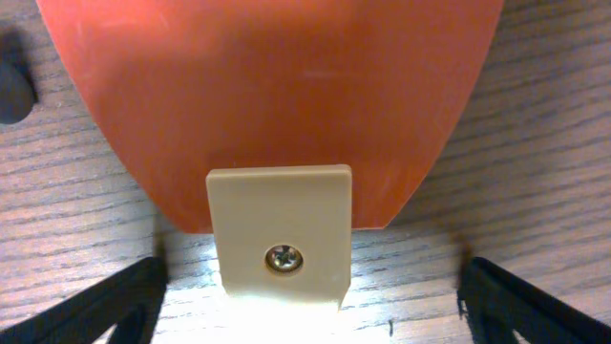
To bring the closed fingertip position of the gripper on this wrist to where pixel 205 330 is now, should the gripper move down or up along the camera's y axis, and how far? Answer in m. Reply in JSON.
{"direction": "down", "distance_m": 0.020}

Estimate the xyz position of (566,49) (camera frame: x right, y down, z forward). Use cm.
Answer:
(6.5, -3.0, 7.6)

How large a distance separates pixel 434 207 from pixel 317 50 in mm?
57

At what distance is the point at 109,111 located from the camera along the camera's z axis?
0.224ft

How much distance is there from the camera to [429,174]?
87 mm

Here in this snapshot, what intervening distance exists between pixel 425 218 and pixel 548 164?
0.036 metres

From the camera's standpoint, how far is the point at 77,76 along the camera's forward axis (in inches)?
2.62

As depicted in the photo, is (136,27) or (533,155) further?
(533,155)

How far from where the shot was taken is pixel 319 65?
0.064m

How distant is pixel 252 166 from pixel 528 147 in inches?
2.94

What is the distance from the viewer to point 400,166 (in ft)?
0.233

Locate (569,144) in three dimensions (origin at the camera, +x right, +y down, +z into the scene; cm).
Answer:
(7.3, -0.7, 8.3)

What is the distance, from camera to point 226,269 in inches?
3.07

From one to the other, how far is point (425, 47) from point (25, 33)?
0.316ft

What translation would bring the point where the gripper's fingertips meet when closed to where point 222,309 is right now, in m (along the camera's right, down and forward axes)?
(-0.026, 0.011, 0.008)

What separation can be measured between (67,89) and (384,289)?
0.108 metres

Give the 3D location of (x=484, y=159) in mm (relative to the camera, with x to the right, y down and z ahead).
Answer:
(50, -3, 85)

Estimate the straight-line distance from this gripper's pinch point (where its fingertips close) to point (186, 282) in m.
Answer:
0.038

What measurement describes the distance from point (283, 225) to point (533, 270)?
0.269 feet

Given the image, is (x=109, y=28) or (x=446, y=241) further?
(x=446, y=241)

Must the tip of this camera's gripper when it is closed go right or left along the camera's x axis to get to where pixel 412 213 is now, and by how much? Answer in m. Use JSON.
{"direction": "right", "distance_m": 0.032}

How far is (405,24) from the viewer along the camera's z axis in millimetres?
62

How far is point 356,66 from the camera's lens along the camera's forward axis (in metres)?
0.064

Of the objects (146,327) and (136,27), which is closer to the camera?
(136,27)

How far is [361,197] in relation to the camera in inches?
2.89
